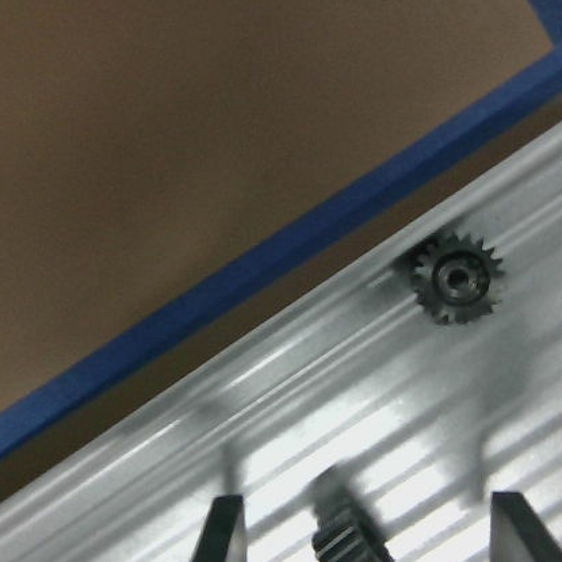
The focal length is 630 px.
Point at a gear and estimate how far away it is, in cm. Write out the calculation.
Position in the image: (457, 272)
Endpoints: (413, 278), (499, 278)
Size in the image = 499 − 413 = 86 px
Actual size ≈ 1.9 cm
Distance from the camera = focal length × actual size / size in the image = 630 × 1.9 / 86 = 13.9 cm
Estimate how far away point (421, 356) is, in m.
0.16
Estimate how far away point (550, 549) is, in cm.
12.4
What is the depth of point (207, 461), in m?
0.16
